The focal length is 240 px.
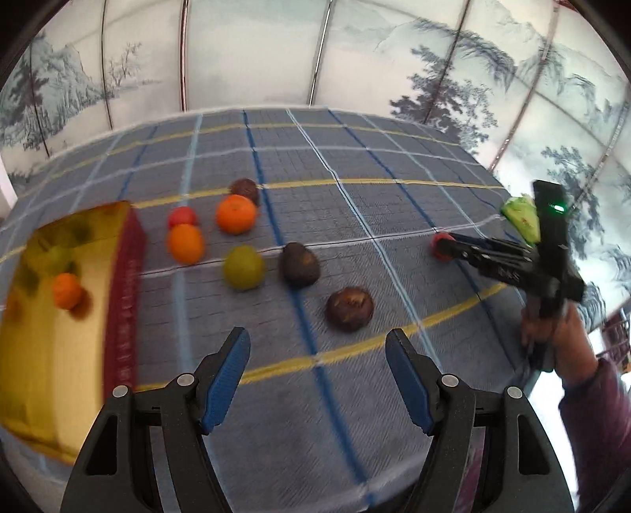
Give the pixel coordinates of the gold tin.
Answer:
(59, 308)

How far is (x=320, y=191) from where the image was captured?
0.307 metres

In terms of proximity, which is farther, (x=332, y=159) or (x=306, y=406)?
(x=332, y=159)

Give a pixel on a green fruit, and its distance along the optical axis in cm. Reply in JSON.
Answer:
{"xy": [243, 267], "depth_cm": 19.0}

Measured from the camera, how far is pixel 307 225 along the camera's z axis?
26.6 cm

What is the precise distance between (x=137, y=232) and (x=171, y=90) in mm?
848

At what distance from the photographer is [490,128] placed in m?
0.813

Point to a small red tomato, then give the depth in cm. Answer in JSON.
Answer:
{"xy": [182, 216], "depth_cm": 21.3}

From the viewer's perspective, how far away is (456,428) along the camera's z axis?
0.161 ft

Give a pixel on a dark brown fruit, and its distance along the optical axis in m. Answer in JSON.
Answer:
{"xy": [349, 308], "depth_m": 0.189}

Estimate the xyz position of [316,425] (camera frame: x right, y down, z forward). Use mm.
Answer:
(0, 114, 149)

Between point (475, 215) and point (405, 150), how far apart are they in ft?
0.691

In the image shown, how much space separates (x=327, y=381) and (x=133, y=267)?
7.63 inches

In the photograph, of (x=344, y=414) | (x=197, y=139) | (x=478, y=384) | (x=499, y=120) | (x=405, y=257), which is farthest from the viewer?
(x=499, y=120)

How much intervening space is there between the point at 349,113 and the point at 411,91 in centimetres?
46.7

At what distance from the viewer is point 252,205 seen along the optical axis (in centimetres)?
23.3

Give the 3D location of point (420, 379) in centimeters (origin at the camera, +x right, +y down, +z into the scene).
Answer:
(3.7, 4.0, 7.3)

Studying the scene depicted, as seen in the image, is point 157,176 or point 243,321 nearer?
point 243,321

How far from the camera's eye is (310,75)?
709 millimetres

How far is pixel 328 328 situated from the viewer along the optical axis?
198 mm

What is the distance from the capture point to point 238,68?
617 millimetres
